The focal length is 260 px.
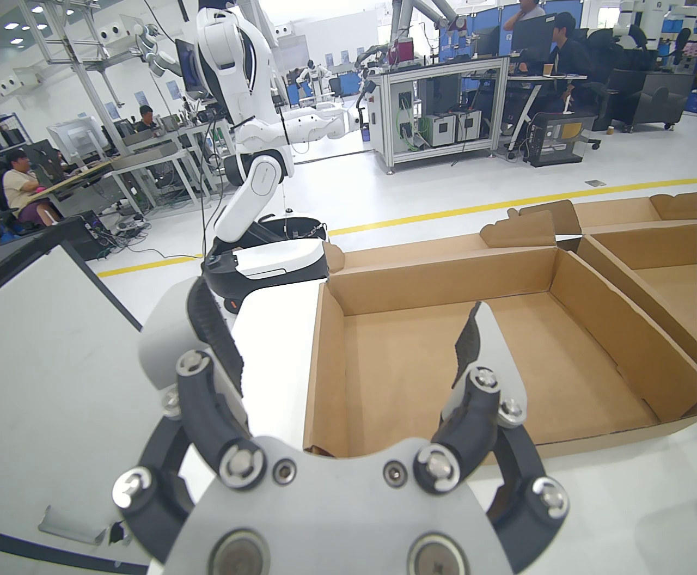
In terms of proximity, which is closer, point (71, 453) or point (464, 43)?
point (71, 453)

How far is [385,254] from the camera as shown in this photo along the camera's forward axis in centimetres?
57.9

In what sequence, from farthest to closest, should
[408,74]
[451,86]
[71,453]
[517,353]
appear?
[451,86] > [408,74] > [71,453] > [517,353]

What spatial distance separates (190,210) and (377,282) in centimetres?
351.3

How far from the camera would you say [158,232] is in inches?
112.60

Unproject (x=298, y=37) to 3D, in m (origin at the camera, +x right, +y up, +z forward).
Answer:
(-0.689, 4.229, 4.097)

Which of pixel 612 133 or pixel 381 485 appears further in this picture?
pixel 612 133

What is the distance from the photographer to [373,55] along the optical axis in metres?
3.708

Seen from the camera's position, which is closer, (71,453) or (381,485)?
(381,485)

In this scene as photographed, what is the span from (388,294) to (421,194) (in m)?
2.319

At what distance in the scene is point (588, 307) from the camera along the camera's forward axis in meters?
0.286

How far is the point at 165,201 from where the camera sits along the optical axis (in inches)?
143.79

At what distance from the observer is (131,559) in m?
0.349

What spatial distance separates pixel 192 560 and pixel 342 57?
583.6cm

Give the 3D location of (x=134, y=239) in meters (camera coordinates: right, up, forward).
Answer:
(-2.326, 0.587, 2.849)

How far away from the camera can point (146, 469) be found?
6.3 cm

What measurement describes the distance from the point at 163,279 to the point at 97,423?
199.6 cm

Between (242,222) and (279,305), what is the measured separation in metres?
1.057

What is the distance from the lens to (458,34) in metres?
2.583

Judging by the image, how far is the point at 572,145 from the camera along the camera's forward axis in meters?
2.459

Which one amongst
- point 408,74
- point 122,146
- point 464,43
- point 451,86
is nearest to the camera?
point 408,74

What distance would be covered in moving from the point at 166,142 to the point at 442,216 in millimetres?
3436

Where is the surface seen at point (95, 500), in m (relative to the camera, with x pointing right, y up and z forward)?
(-0.392, -0.335, 0.370)
